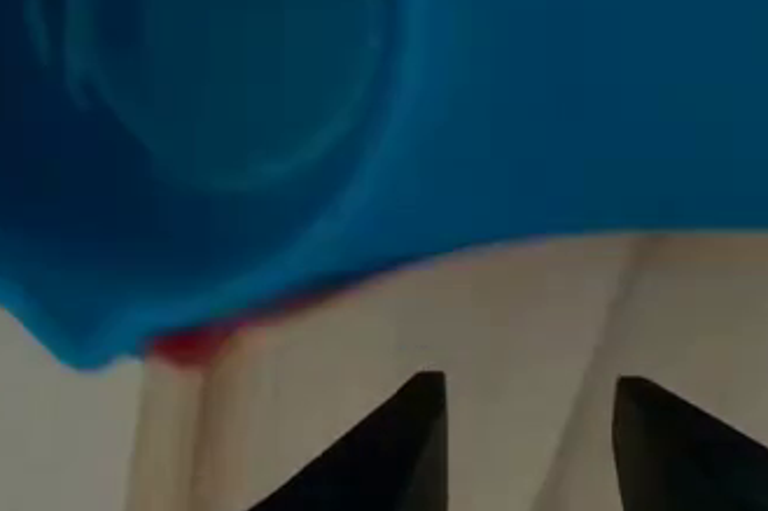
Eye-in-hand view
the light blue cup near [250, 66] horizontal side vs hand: left
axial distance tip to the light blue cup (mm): 19
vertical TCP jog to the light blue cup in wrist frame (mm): up 48
